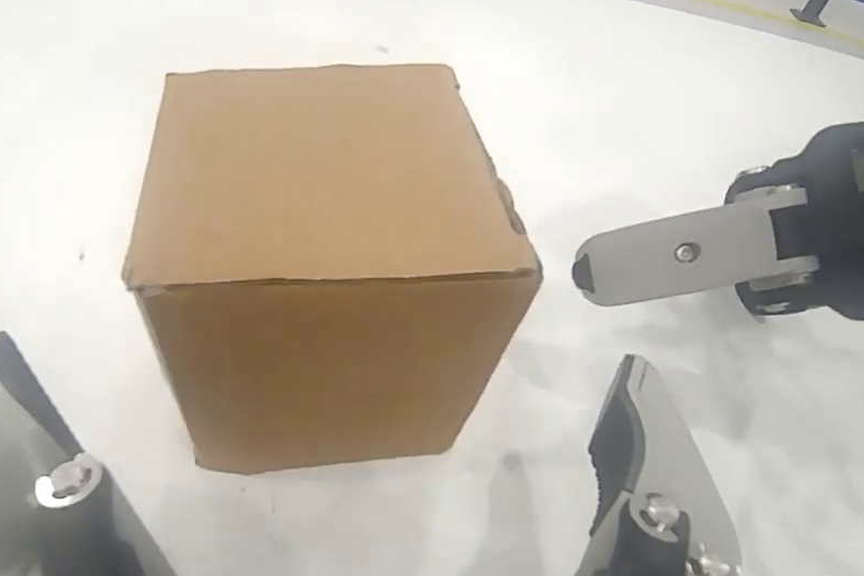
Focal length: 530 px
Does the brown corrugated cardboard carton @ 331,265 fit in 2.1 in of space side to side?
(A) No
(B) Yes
A
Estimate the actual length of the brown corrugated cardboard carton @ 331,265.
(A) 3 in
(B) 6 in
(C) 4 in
C
